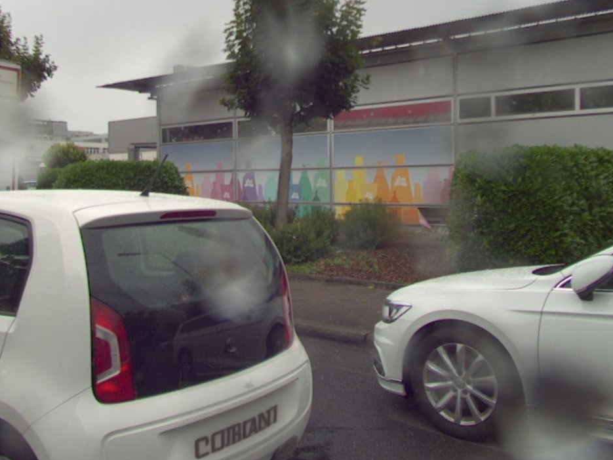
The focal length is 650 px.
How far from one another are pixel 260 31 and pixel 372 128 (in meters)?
6.38

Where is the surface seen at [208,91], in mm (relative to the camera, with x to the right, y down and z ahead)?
(-3320, -4560, 21680)

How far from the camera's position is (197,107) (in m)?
22.1

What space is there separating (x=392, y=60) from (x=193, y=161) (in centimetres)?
808

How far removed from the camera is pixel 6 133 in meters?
10.6

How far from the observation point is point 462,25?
1591cm

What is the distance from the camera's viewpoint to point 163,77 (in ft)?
68.4

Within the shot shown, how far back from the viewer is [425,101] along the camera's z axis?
56.1ft

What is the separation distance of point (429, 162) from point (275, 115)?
5.58 metres

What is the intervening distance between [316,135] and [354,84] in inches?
251

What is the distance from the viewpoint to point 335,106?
13064mm

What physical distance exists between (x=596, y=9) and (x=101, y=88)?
52.5 ft

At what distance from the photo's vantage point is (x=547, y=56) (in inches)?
602

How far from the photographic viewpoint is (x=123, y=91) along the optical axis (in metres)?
23.9

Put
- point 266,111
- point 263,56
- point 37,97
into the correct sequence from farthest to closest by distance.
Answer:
point 266,111
point 263,56
point 37,97

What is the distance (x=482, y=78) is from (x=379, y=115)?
290 centimetres

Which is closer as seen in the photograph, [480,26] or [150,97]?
[480,26]

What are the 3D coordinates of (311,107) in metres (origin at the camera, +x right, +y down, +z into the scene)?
(0.09, -2.41, 13.12)

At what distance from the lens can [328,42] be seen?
13552 millimetres

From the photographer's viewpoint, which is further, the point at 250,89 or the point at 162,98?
the point at 162,98

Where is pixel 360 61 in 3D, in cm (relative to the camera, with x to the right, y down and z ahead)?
(107, -334, 1328)

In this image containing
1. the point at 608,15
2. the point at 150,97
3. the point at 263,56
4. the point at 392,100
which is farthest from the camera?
the point at 150,97

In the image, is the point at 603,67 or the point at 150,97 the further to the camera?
the point at 150,97
